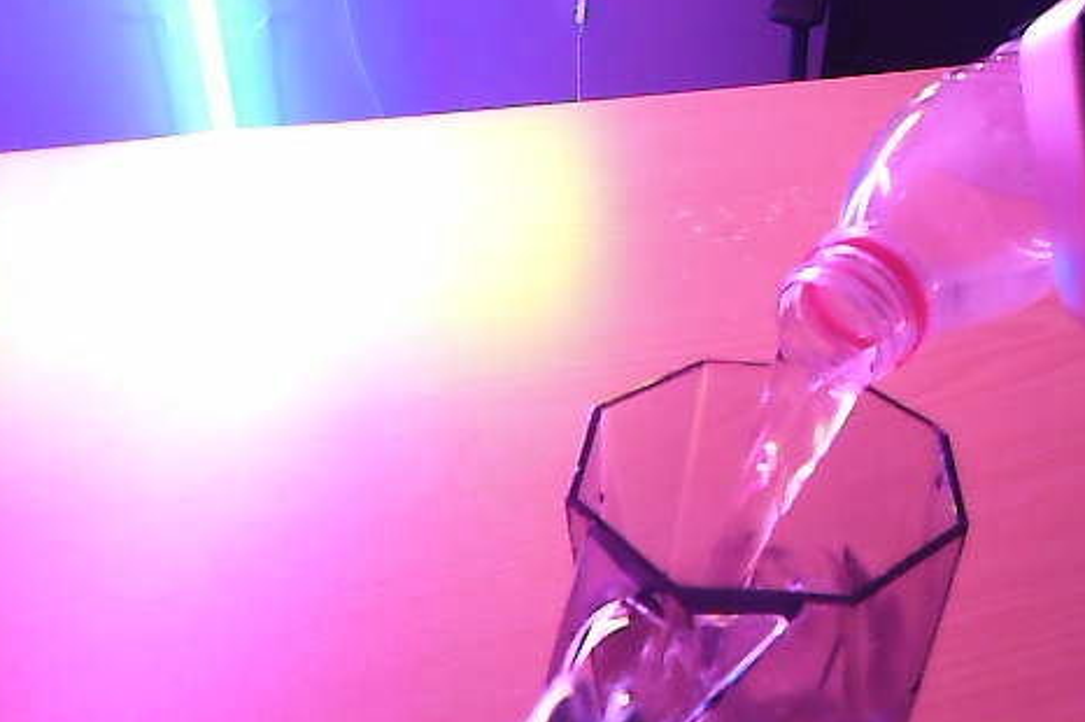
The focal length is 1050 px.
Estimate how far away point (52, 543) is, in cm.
33.9
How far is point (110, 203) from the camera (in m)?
0.57
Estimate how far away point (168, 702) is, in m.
0.29
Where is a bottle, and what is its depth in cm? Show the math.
Pixel: (939, 250)
Edges: (872, 148), (959, 326)
Size in the image = sqrt((959 - 872)^2 + (326 - 148)^2) = 198 px
Physical size: about 4.8 cm
Depth = focal length * physical size / size in the image = 1050 * 4.8 / 198 = 25.5 cm
